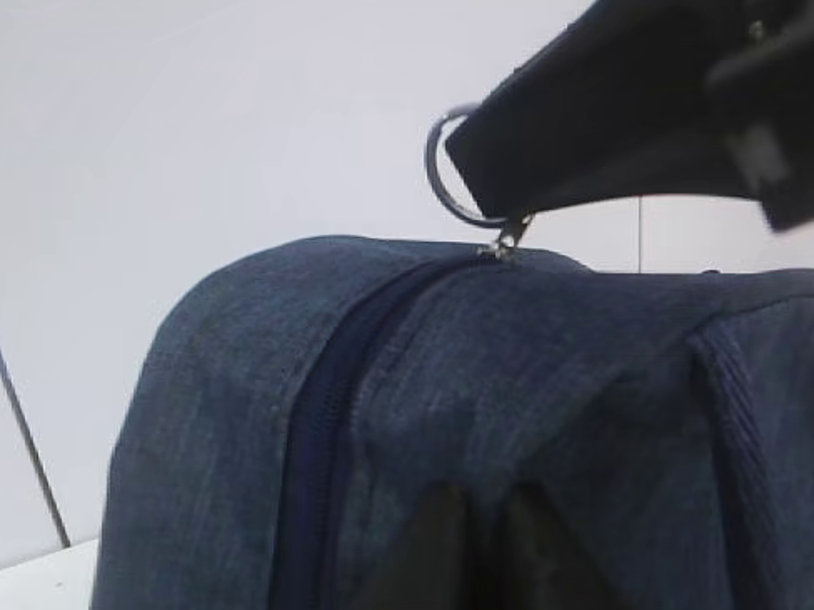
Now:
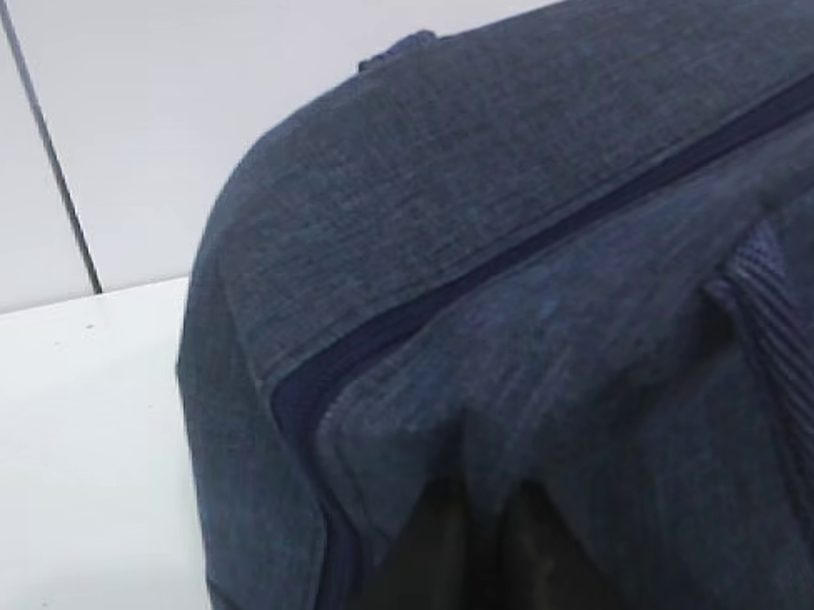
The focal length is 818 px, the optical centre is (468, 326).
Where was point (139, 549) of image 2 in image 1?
out of view
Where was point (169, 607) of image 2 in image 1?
out of view
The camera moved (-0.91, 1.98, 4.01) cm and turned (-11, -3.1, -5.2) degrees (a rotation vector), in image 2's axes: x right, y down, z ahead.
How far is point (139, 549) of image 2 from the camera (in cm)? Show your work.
In image 1: out of view, so can't triangulate
Estimated depth: about 29.9 cm
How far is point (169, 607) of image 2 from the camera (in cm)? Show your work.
In image 1: out of view, so can't triangulate
Estimated depth: about 27.8 cm
